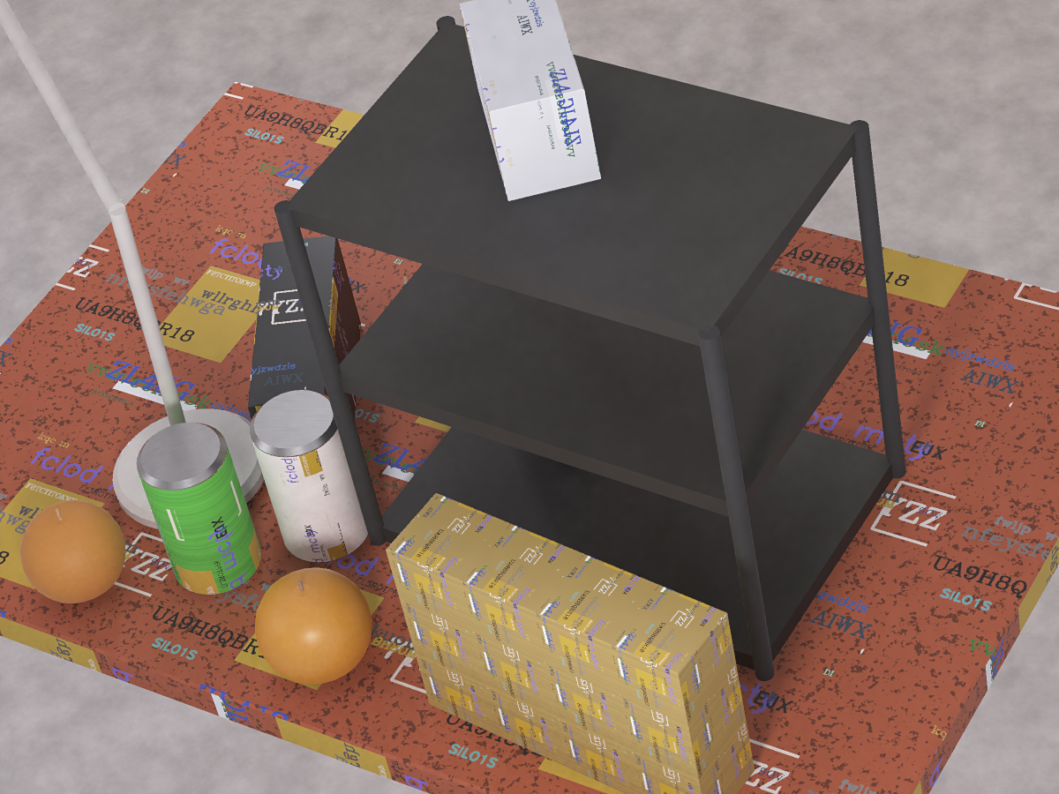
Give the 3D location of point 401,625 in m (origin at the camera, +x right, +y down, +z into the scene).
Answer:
(-0.091, 0.164, 2.244)

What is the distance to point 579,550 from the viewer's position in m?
2.25

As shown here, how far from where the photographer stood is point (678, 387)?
212.4 cm

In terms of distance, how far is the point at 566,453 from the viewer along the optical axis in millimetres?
2102

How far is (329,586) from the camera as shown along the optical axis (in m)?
2.18

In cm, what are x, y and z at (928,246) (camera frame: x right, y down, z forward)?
(47.2, -17.8, 369.7)

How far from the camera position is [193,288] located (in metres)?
2.54

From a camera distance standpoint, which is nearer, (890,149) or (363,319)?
(363,319)

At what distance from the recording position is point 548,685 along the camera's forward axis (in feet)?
6.78

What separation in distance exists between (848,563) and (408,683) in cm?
32.3

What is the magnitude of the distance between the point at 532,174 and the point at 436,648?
0.34m

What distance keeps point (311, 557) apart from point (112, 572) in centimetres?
14.5

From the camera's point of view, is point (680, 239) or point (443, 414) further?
point (443, 414)

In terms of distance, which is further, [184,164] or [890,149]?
[890,149]

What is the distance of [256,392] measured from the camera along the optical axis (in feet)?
7.54

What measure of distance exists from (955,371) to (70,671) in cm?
141.1

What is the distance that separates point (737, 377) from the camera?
6.962 feet

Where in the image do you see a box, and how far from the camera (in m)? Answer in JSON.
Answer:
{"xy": [530, 94], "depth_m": 1.997}
